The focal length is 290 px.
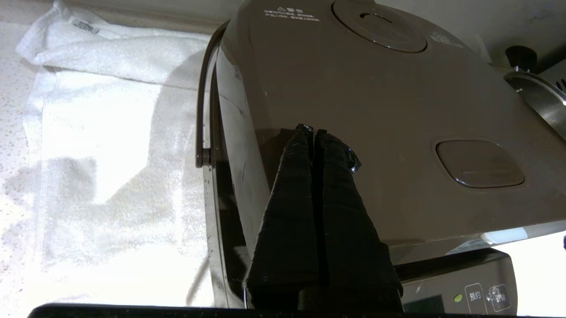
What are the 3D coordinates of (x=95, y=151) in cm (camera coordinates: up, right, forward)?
(1.6, -24.4, 37.0)

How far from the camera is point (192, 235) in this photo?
1.212 feet

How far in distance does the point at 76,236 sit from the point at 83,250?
19 millimetres

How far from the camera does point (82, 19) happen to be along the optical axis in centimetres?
40.8

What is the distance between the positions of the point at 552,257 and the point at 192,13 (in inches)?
29.07

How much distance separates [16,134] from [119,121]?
114 mm

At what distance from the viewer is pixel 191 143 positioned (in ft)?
1.346

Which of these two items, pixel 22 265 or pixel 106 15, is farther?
pixel 106 15

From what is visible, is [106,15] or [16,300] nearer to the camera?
[16,300]

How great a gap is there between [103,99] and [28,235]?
7.50 inches

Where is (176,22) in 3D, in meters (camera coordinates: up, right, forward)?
(0.218, -0.164, 0.439)

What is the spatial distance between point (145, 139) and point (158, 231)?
0.129 metres

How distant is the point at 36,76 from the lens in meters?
0.378

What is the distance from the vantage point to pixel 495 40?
60.3cm

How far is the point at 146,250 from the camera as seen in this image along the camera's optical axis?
34.7 centimetres

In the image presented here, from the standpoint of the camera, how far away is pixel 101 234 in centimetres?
33.9

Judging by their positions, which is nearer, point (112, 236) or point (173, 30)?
point (112, 236)

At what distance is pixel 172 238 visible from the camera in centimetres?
36.1

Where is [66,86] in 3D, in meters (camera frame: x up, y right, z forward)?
(0.105, -0.294, 0.385)

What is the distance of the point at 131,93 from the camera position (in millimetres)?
410

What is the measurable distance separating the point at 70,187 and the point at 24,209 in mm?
49
